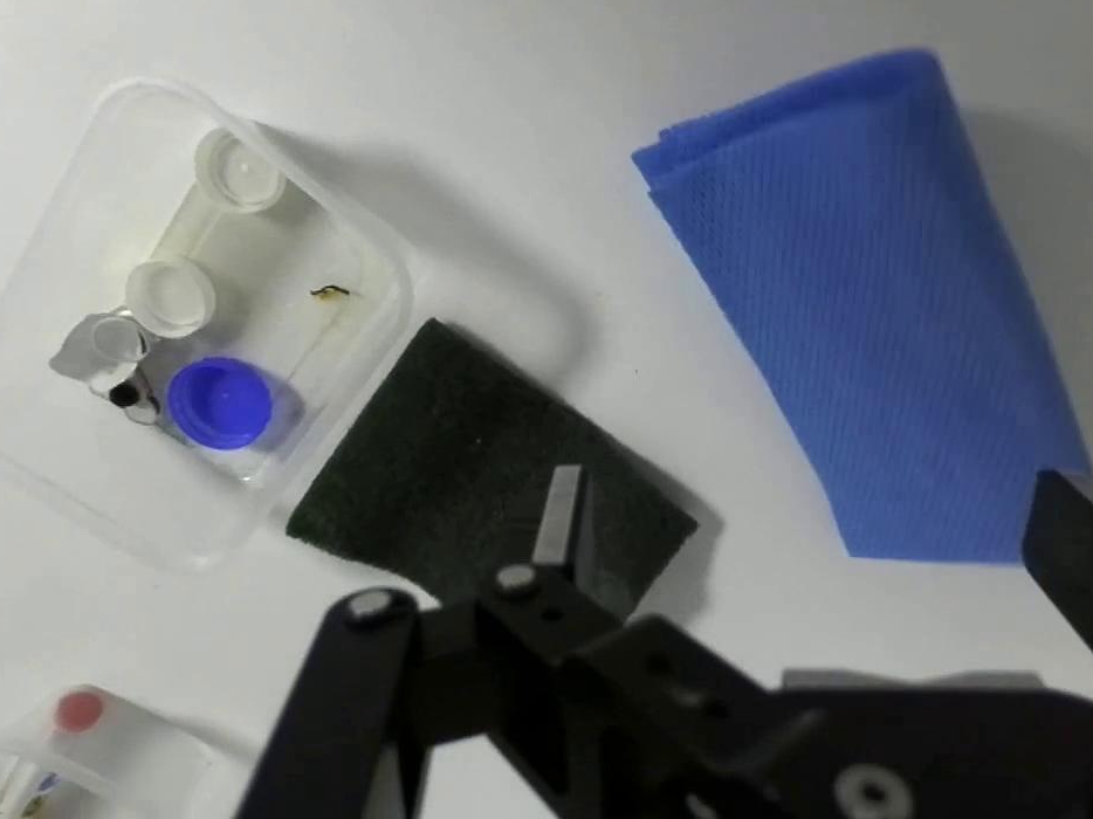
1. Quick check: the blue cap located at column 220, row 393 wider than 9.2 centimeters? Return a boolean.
false
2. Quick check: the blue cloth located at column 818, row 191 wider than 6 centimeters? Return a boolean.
true
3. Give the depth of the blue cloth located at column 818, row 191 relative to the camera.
Approximately 28.0 centimeters.
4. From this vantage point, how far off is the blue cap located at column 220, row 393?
35.6 centimeters, roughly.
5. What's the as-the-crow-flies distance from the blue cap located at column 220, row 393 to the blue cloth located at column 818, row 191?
Roughly 25.5 centimeters.
